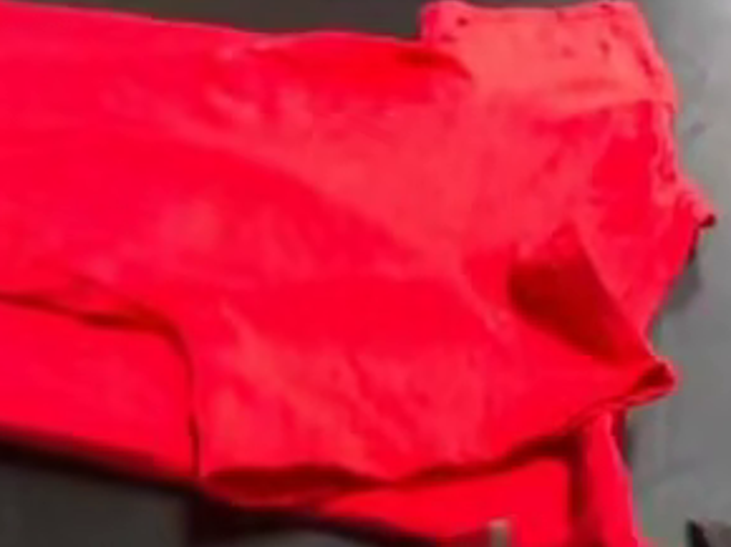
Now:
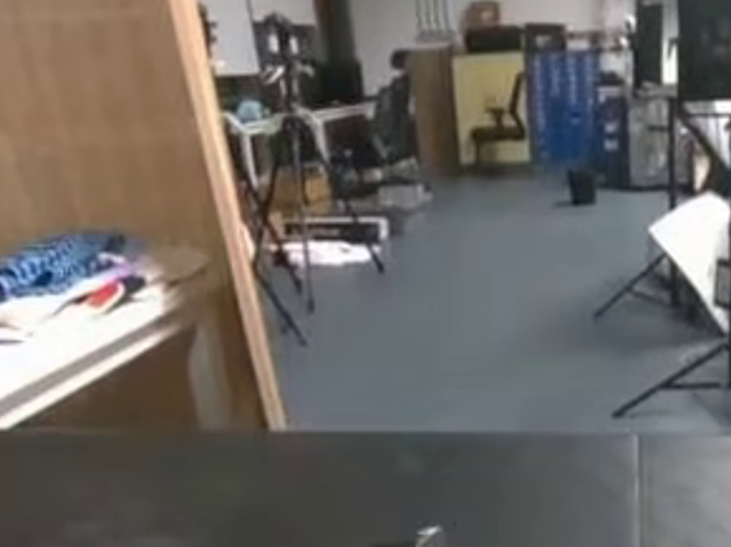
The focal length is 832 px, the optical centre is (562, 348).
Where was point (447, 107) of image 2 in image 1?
out of view
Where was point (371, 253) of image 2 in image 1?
out of view
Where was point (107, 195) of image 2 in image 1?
out of view
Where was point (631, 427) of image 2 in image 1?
hidden
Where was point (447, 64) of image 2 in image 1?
out of view
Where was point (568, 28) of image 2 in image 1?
out of view
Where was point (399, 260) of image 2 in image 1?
out of view
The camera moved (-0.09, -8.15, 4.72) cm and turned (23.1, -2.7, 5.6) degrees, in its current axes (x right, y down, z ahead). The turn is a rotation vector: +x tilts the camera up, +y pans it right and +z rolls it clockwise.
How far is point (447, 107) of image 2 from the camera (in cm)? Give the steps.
Same point in image 1: out of view, so can't triangulate
Estimated depth ≈ 748.4 cm
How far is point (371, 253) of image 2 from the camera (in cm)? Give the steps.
Same point in image 1: out of view, so can't triangulate
Estimated depth ≈ 476.6 cm
